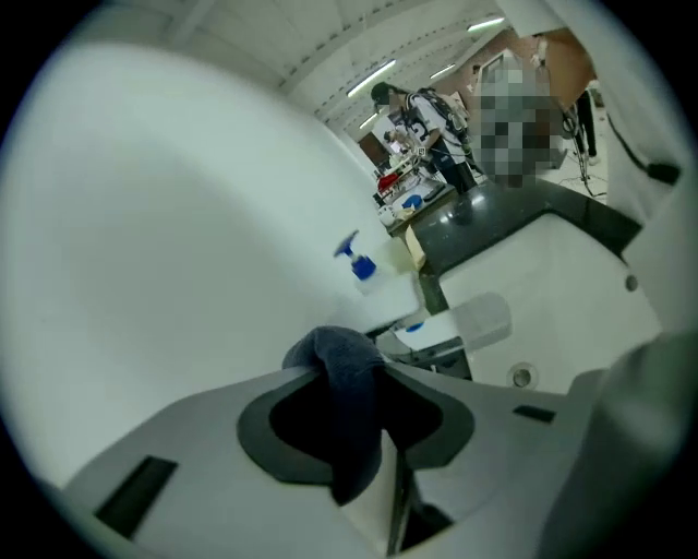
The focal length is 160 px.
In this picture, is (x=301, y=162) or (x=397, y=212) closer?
(x=301, y=162)

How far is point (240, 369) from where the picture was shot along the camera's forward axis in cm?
11.5

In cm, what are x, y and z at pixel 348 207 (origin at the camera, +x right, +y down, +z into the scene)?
(-1.4, -28.6, 62.1)

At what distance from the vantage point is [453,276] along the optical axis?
1.072ft

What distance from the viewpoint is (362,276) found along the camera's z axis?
0.708 feet

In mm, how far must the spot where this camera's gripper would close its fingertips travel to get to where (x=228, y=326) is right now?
122

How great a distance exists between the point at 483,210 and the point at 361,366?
492 millimetres

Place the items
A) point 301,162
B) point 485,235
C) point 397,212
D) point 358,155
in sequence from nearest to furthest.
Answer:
point 485,235
point 301,162
point 397,212
point 358,155

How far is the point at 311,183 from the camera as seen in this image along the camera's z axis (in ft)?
1.497

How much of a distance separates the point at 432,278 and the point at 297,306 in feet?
0.948

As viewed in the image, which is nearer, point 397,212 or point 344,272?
point 344,272

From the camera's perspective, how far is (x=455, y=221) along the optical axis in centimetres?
40.7

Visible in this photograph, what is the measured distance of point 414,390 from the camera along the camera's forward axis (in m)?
0.066

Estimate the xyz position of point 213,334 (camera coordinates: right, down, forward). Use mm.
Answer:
(-119, 47, 112)

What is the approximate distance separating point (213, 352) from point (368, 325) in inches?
5.09

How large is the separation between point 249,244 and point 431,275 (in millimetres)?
354

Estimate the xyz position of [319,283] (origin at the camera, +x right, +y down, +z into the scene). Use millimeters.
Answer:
(-53, 6, 263)

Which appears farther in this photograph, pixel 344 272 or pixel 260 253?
pixel 344 272

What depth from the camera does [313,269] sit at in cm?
27.0

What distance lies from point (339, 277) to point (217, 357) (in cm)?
24.0

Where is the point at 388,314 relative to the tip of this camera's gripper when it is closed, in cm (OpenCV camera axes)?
(1.7, -2.9, 0.0)

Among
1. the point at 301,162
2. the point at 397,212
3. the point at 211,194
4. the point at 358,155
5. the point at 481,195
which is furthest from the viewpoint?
the point at 358,155

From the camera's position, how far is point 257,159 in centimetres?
29.3

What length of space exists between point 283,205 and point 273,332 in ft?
0.794

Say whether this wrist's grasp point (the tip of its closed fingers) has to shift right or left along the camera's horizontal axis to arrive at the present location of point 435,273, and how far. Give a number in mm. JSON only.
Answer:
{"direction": "right", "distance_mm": 180}

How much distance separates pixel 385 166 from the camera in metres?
3.585

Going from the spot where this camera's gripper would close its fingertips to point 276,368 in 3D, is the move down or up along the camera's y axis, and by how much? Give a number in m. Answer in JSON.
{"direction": "down", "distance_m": 0.034}
